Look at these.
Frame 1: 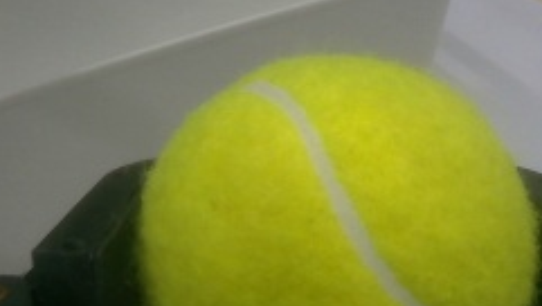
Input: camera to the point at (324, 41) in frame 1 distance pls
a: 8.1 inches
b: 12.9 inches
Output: a
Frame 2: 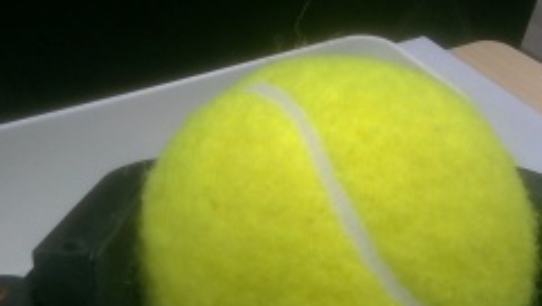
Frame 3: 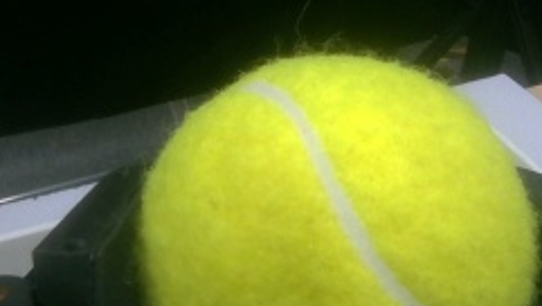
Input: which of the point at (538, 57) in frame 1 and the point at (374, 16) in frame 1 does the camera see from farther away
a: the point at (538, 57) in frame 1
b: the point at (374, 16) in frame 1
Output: a
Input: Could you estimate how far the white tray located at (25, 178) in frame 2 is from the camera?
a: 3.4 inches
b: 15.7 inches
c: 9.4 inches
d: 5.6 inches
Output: c
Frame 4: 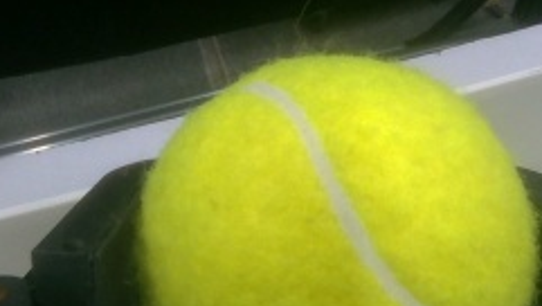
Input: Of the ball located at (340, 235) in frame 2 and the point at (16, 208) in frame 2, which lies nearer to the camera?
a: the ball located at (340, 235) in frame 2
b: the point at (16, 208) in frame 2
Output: a
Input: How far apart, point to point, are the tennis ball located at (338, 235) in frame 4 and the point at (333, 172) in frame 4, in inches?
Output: 0.3 inches.
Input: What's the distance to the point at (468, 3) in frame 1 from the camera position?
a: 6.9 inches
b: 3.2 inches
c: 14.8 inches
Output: c
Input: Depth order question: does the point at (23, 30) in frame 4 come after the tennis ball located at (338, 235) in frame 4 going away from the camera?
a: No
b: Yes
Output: b
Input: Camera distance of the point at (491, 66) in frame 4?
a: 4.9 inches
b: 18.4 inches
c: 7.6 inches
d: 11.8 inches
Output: d
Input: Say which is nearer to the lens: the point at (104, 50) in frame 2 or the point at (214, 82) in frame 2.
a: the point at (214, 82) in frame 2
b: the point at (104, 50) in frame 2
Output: a
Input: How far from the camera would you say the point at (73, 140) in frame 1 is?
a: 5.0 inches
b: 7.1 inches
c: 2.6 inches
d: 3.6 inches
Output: b
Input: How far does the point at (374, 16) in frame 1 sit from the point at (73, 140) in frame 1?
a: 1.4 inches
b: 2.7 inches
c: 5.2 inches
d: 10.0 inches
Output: c
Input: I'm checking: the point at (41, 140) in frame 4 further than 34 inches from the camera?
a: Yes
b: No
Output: a
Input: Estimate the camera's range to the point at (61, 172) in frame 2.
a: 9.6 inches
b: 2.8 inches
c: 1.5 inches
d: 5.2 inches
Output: a
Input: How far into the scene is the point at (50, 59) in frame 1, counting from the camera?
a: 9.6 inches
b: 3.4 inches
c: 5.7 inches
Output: a
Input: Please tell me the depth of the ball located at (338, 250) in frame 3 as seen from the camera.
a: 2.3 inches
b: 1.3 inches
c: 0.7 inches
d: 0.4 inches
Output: a
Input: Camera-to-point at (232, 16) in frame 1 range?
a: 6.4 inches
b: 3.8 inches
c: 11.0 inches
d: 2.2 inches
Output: c
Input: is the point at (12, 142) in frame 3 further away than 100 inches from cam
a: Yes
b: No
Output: b
